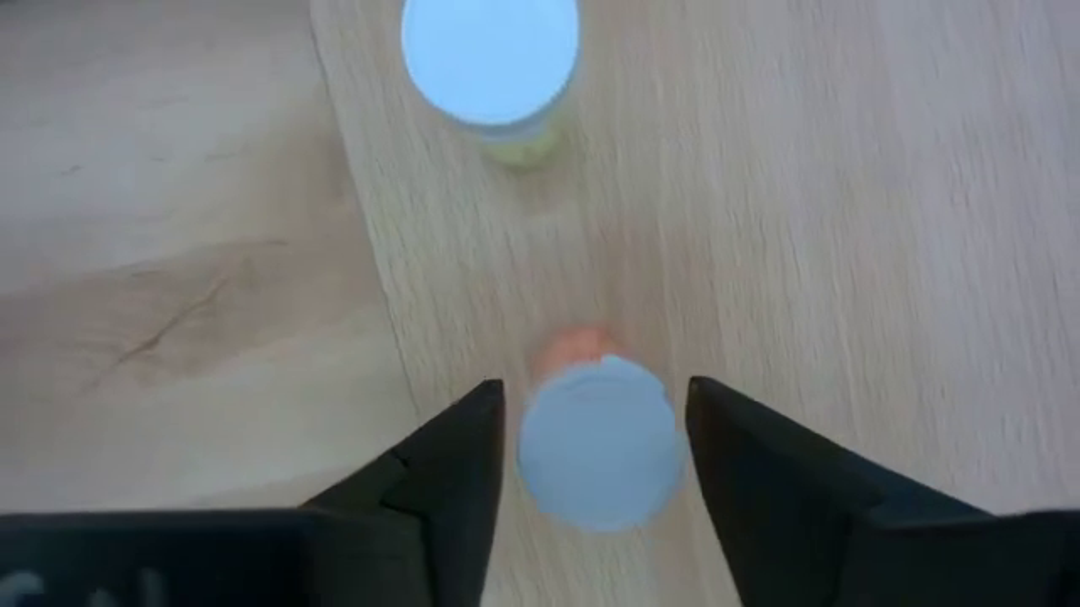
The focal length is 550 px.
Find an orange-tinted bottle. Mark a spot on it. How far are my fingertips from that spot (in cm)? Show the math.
Where the fingertips would meet: pixel (595, 404), depth ≈ 11.0 cm
Orange-tinted bottle: pixel (594, 442), depth ≈ 8.4 cm
Ahead = object depth - fingertip depth = 8.4 - 11.0 = -2.6 cm
Right of the fingertips ≈ -0.2 cm
Down from the fingertips ≈ 0.2 cm
Straight-line distance = √(ahead² + right² + down²) = √((-2.6)² + (-0.2)² + 0.2²) = 2.6 cm
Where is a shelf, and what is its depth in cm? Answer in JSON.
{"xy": [878, 201], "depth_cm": 13.8}
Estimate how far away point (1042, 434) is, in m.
0.144
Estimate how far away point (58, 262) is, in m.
0.192
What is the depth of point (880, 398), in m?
0.144
